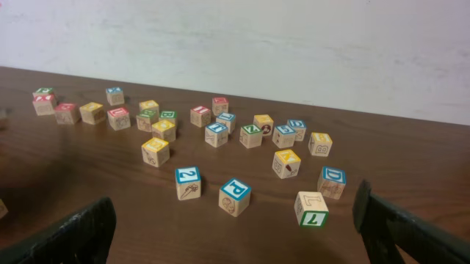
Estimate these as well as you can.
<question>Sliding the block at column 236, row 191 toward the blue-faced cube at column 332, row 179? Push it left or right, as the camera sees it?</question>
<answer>right</answer>
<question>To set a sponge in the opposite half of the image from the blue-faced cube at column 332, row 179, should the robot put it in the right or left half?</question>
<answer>left</answer>
